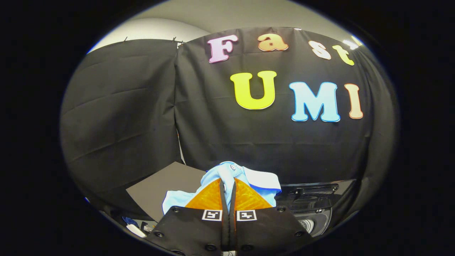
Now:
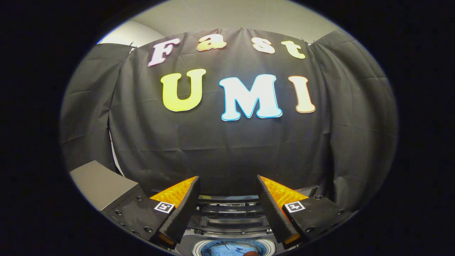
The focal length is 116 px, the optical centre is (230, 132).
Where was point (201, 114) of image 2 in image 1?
[272, 113]
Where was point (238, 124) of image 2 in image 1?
[304, 124]
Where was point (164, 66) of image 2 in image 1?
[230, 64]
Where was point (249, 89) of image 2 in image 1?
[315, 95]
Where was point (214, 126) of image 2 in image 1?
[284, 124]
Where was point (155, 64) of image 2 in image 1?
[218, 61]
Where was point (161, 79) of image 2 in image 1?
[231, 78]
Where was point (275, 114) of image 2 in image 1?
[335, 119]
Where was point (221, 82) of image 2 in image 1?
[290, 85]
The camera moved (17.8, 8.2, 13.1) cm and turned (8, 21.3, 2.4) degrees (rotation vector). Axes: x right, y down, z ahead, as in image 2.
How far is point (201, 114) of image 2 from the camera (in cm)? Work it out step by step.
In image 1: (272, 113)
Lens distortion: too large to triangulate
Depth by eye ≈ 65.4 cm
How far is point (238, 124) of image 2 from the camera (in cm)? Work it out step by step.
In image 1: (304, 124)
Lens distortion: too large to triangulate
Depth by eye ≈ 64.3 cm
